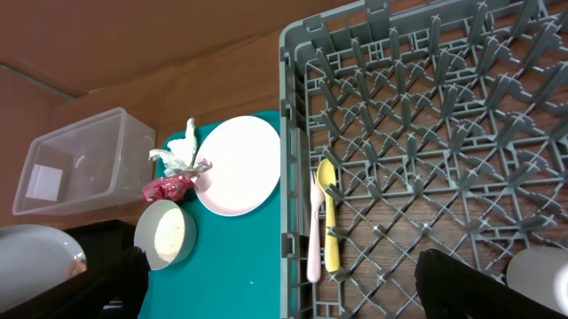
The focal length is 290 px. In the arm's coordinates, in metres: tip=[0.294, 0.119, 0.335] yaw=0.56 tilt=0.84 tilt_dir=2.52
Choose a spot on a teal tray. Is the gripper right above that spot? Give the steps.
Teal tray: at (222, 284)
Spot straight below the gripper: (378, 258)
Error right in the picture ≈ -0.252 m
Error up in the picture ≈ -0.044 m
Picture right, in the arm's axes = (cos(yaw), sin(yaw)) = (cos(0.56), sin(0.56)) = (0.847, 0.531)
Picture up, in the arm's axes = (-sin(yaw), cos(yaw)) = (-0.531, 0.847)
Move = error right × picture right + error up × picture up = -0.252 × (0.847, 0.531) + (-0.044) × (-0.531, 0.847) = (-0.190, -0.171) m
Target = tip + move = (0.294, 0.119) + (-0.190, -0.171) = (0.104, -0.052) m
Length of the move = √((-0.190)² + (-0.171)²) = 0.256 m
Lined up (within 0.02 m)? 0.256 ≥ 0.02, so no
